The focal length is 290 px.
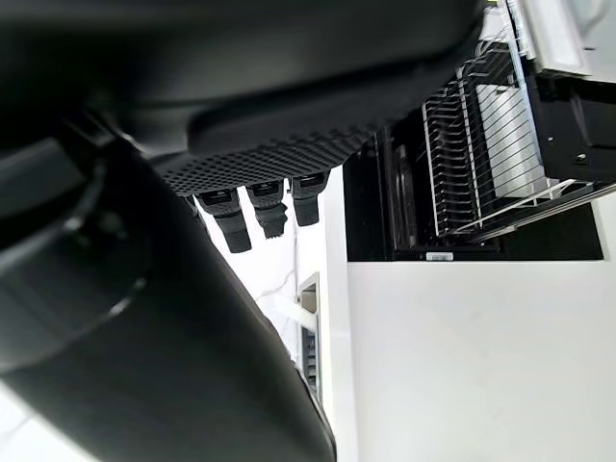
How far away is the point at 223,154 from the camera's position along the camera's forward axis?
0.063 m

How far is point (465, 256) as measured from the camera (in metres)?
0.558

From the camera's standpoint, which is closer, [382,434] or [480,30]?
[480,30]

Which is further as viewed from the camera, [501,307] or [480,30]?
[501,307]

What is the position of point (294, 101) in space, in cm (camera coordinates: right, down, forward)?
(-0.2, -2.5, 5.2)

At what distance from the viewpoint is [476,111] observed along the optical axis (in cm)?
60.0

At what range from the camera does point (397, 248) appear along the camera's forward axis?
532 millimetres

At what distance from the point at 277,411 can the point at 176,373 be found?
2.8 cm

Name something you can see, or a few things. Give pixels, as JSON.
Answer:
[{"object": "rack", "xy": [491, 155]}]

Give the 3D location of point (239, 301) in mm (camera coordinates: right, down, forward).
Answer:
(-14, 13, 61)

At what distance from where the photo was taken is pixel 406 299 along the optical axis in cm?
54.4

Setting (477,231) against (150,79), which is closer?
(150,79)

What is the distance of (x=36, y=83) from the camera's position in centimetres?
3.7

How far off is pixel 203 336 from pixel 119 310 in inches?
0.59

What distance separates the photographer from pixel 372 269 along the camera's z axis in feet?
1.836

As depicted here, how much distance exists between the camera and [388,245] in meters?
0.537

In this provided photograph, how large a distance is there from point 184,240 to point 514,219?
0.582 meters

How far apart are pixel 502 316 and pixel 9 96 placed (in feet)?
2.140
